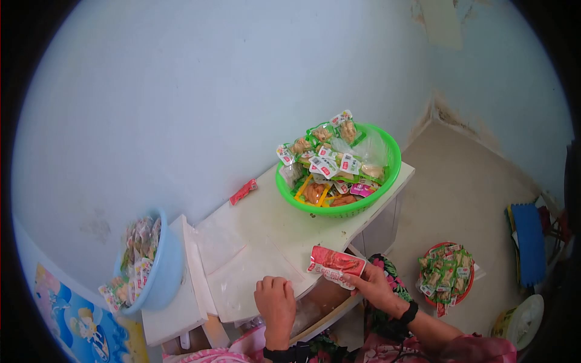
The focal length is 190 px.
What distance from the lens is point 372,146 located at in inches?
19.58

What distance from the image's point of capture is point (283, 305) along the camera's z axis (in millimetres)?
332

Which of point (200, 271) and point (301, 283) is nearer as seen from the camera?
point (301, 283)

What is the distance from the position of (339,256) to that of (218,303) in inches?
14.57

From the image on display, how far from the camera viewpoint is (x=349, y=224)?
1.578ft

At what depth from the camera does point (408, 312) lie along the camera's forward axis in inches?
10.61

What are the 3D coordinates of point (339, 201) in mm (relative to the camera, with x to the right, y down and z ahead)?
(105, 34, 445)

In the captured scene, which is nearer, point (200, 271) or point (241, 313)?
point (241, 313)

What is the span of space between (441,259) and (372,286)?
0.71 m

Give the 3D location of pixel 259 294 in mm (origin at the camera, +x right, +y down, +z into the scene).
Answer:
(-84, 243, 369)

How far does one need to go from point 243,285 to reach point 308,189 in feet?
1.07

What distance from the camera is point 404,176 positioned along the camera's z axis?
502 mm

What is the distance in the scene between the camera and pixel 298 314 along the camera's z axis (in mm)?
469

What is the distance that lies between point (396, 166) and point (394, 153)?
0.05 metres

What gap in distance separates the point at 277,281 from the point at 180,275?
29.2 cm

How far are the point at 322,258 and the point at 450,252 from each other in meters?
0.80

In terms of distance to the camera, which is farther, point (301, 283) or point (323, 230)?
point (323, 230)

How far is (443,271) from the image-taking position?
643 mm

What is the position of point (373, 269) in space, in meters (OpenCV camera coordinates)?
(0.163, 0.173, 0.343)

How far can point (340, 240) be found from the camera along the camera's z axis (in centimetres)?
45.6

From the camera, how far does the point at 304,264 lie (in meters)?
0.44
